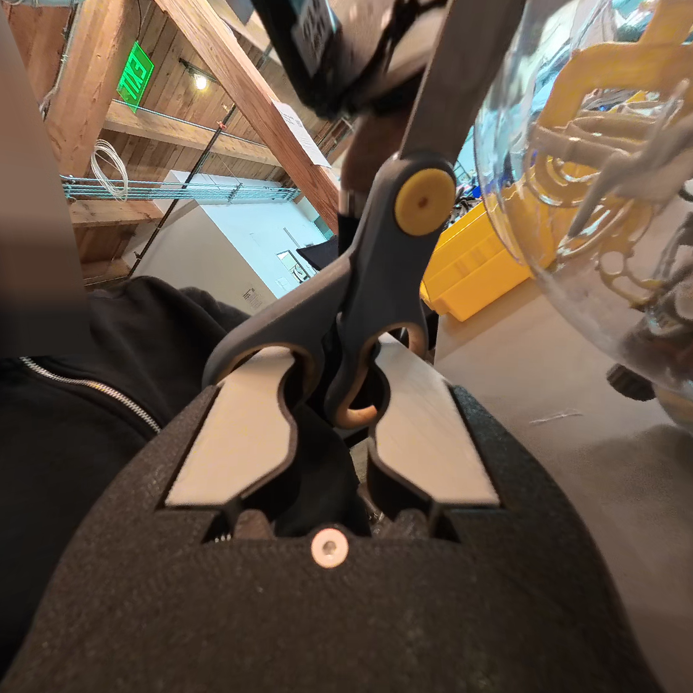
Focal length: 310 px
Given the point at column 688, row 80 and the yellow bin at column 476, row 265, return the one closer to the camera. Looks like the point at column 688, row 80.
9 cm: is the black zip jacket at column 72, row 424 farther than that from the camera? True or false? True.
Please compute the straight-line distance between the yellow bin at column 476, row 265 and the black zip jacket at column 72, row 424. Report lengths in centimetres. About 43.7 cm apart.
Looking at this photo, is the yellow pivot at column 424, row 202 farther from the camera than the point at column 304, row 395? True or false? False.
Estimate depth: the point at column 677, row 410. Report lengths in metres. Its depth is about 0.115 m.
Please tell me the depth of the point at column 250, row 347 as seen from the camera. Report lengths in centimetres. About 9.8 cm.
